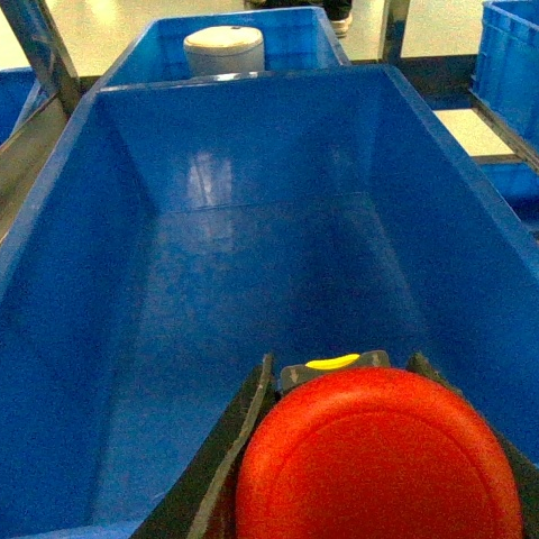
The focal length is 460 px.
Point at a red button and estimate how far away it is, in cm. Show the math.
Pixel: (378, 460)
Edge pixels: (245, 453), (503, 453)
Span in pixels = 503 - 245 = 258 px
Physical span ~ 3.6 cm
Depth = focal length * physical span / span in pixels = 460 * 3.6 / 258 = 6.4 cm
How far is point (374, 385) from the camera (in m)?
0.064
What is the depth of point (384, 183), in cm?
55.8
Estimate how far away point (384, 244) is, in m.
0.557
